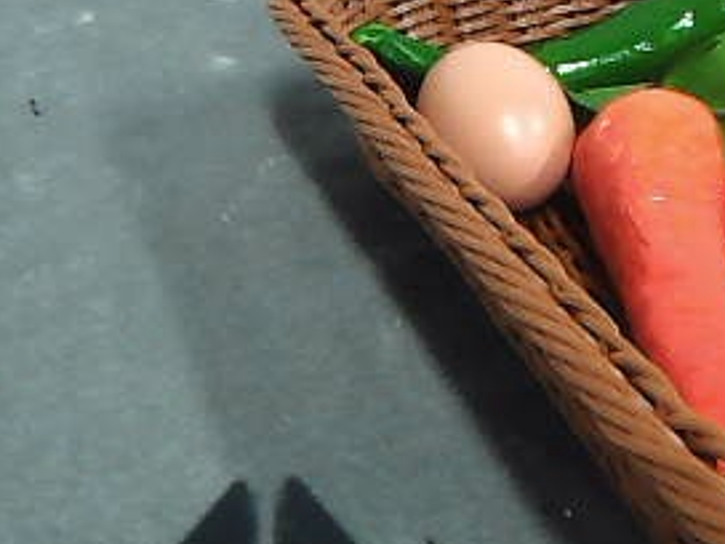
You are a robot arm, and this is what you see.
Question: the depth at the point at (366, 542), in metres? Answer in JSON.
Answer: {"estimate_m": 0.285}

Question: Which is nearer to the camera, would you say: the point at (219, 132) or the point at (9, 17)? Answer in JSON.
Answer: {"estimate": "point at (219, 132)"}

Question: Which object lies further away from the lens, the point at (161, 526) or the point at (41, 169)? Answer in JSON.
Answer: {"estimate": "point at (41, 169)"}

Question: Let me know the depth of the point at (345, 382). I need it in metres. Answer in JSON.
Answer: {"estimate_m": 0.331}

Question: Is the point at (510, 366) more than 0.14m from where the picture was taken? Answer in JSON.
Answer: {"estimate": true}

